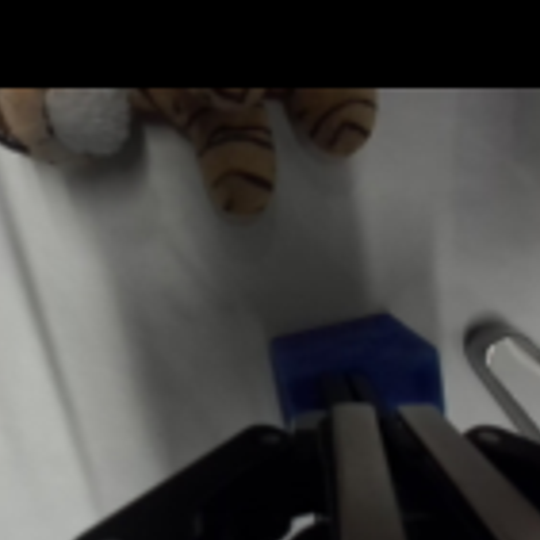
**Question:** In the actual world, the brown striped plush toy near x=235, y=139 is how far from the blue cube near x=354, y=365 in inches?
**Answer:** 3.5

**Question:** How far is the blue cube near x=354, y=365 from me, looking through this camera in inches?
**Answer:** 6.3

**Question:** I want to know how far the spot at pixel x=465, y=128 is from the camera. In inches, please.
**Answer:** 8.0

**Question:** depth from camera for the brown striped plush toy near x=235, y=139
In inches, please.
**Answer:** 6.7

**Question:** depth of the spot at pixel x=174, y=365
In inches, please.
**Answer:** 8.1

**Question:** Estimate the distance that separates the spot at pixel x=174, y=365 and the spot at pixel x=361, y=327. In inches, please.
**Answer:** 3.4

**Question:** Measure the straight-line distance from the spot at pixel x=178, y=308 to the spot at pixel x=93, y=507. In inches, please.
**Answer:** 4.3

